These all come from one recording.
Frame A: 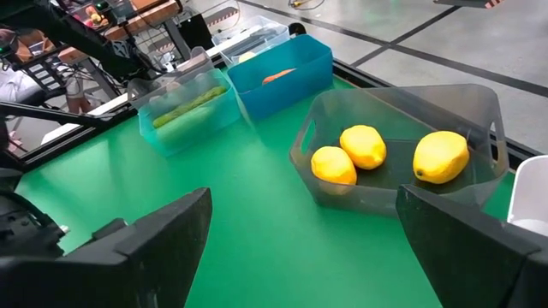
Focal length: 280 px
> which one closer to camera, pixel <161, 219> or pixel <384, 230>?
pixel <161, 219>
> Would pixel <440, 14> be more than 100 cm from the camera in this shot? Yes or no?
yes
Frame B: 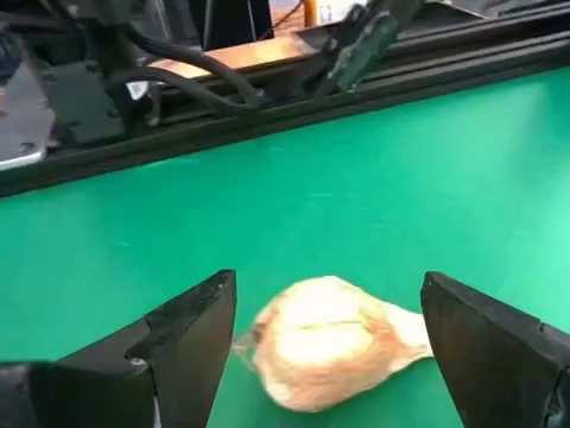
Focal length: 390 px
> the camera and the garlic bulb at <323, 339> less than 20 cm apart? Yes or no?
yes
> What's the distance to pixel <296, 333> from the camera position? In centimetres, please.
10.7 cm
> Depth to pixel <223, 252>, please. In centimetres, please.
18.3 cm
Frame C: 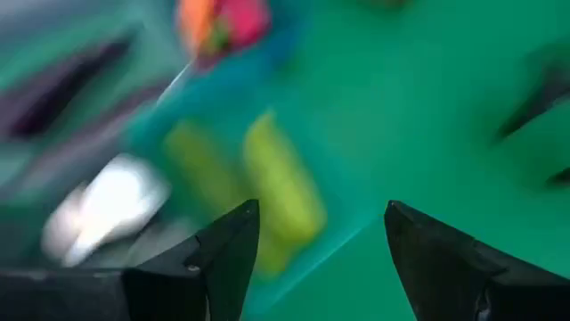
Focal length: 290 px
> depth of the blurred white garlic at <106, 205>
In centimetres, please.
22.6 cm
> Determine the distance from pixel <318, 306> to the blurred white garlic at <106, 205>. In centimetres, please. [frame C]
21.2 cm
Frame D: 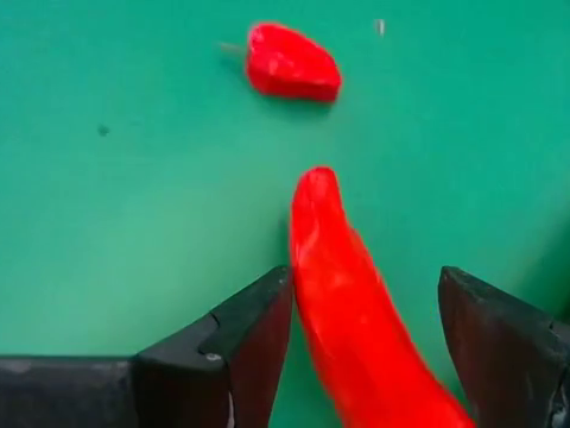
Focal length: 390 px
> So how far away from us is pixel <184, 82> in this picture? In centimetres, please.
16.6 cm
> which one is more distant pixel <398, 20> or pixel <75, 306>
pixel <398, 20>
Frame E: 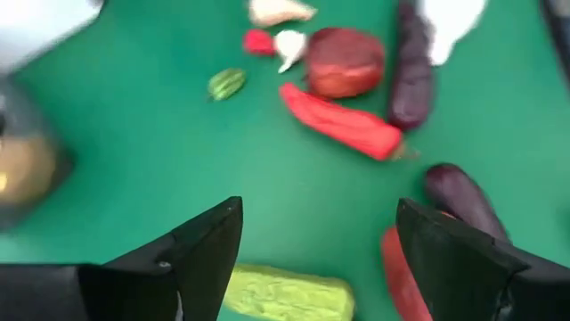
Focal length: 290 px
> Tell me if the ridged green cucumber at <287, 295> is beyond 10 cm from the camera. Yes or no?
yes
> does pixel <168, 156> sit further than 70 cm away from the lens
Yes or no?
no
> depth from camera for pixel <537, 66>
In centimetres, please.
29.3 cm
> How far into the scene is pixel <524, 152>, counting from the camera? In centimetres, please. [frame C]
35.2 cm
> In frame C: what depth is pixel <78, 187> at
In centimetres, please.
23.9 cm
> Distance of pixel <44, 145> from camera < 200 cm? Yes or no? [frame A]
yes
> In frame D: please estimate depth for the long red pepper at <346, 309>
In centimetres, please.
11.0 cm
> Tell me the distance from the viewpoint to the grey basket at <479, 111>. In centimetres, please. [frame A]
30.1 cm
